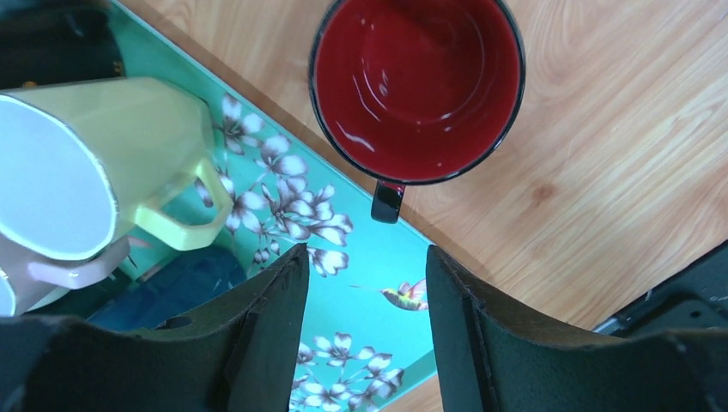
<question>Is the Euclidean distance from the gripper fingertips to the red mug seen at column 418, row 63 at most 10 inches? Write 1 for yes and 0 for no.</question>
<answer>1</answer>
<question>The handle seen at column 183, row 236 is fixed in place; which horizontal direction should the tray seen at column 365, row 360 be shifted to reach it?</question>
<answer>left</answer>
<question>hey, quick one: if someone slid the tray seen at column 365, row 360 over to the red mug seen at column 418, row 63, would it be getting closer to the camera or farther from it?</question>
<answer>closer</answer>
